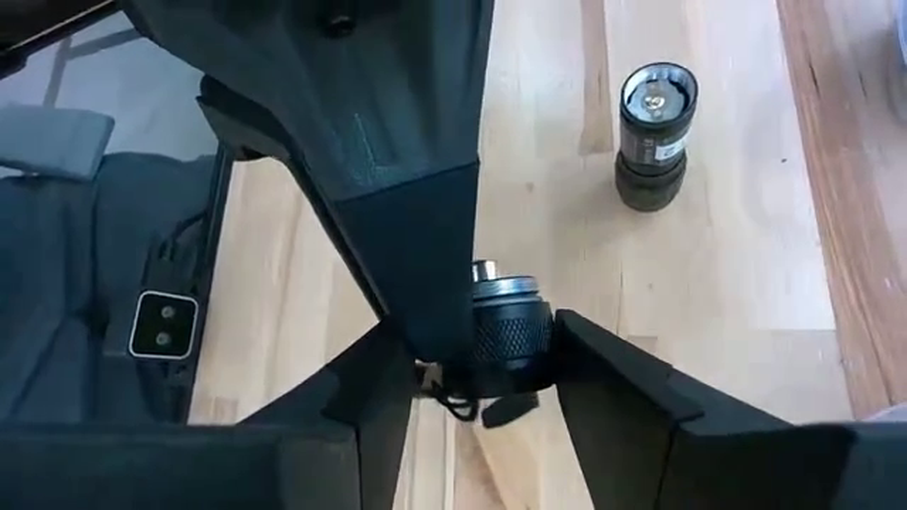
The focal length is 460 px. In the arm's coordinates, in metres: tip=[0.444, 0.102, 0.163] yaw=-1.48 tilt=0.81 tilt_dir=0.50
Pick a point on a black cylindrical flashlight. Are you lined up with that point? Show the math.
Black cylindrical flashlight: pixel (659, 91)
Where the gripper would land if it went straight down: (497, 334)
Gap right in the image ~ 0.052 m
Gap up in the image ~ 0.106 m
Image right, in the arm's axes = (cos(yaw), sin(yaw)) = (cos(-1.48), sin(-1.48)) = (0.091, -0.996)
Image up, in the arm's axes = (-sin(yaw), cos(yaw)) = (0.996, 0.091)
Move = gap right * image right + gap up * image up = 0.052 * (0.091, -0.996) + 0.106 * (0.996, 0.091) = (0.110, -0.042) m
Target = tip + move = (0.444, 0.102) + (0.110, -0.042) = (0.554, 0.060) m
Distance to move = sqrt(0.110**2 + (-0.042)**2) = 0.118 m
Lined up (within 0.02 m)? 0.118 >= 0.02, so no
